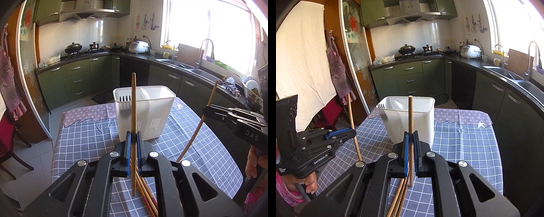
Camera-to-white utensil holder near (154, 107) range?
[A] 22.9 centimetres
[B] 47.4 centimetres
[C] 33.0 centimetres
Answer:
[A] 22.9 centimetres
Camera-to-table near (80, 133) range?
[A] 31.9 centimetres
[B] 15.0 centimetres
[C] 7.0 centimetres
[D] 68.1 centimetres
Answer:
[A] 31.9 centimetres
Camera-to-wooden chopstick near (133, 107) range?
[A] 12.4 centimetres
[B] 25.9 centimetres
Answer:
[A] 12.4 centimetres
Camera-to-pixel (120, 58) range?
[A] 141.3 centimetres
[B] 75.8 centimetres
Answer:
[A] 141.3 centimetres
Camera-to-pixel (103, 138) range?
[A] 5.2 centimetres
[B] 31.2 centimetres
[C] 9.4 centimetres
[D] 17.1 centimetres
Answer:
[B] 31.2 centimetres
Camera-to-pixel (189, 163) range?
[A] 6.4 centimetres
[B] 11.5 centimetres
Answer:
[A] 6.4 centimetres
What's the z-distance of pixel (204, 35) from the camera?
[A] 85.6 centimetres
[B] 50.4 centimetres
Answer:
[A] 85.6 centimetres
